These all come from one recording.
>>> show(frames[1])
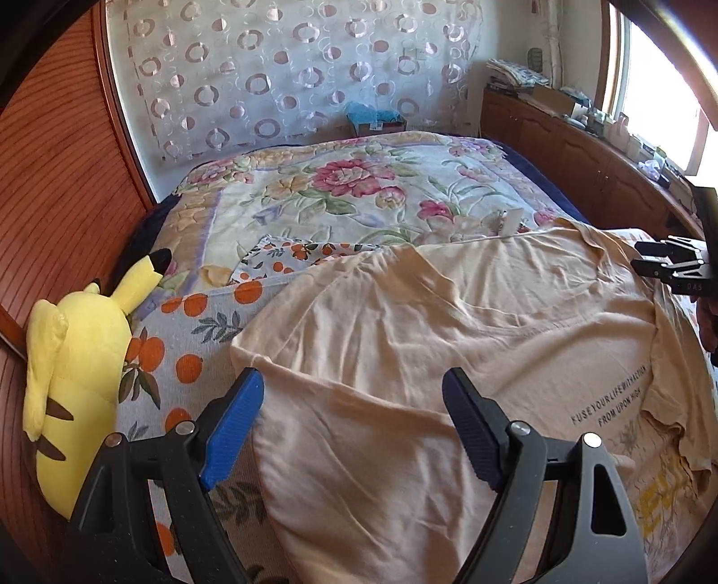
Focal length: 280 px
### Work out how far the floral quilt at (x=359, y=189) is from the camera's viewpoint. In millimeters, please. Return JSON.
{"answer_mm": 731}

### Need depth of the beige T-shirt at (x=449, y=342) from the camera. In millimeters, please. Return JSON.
{"answer_mm": 139}

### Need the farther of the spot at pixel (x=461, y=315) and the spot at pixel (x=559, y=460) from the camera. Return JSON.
{"answer": "spot at pixel (x=461, y=315)"}

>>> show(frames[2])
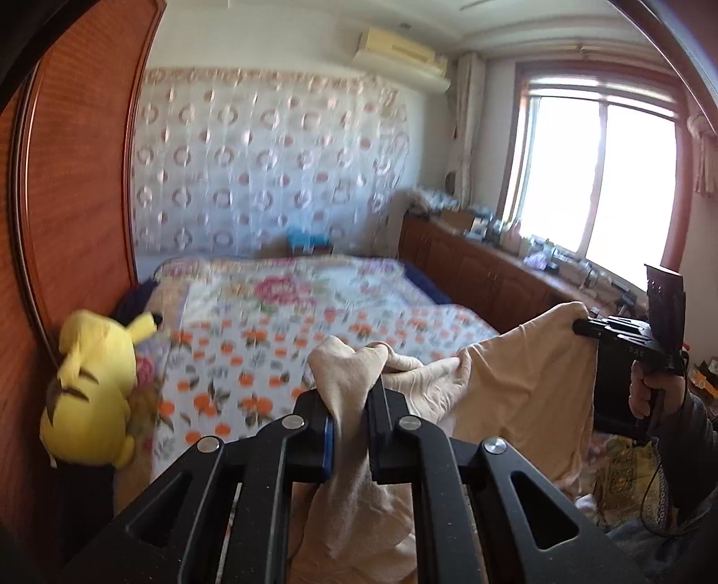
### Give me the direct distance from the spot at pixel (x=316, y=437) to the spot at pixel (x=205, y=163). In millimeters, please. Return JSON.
{"answer_mm": 2040}

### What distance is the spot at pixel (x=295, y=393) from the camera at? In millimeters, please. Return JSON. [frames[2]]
{"answer_mm": 345}

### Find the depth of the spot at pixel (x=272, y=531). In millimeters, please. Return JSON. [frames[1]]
{"answer_mm": 86}

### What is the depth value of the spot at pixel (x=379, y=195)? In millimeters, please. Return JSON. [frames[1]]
{"answer_mm": 706}

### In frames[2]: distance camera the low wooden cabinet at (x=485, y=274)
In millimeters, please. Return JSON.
{"answer_mm": 1594}

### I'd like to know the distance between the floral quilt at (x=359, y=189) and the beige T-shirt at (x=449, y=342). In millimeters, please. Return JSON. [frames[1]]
{"answer_mm": 682}

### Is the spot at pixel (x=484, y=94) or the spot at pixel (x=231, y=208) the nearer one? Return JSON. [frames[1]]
{"answer": "spot at pixel (x=231, y=208)"}

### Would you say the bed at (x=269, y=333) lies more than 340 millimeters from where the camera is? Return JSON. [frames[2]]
{"answer": true}

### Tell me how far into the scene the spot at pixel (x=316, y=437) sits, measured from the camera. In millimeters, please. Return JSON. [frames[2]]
{"answer_mm": 73}

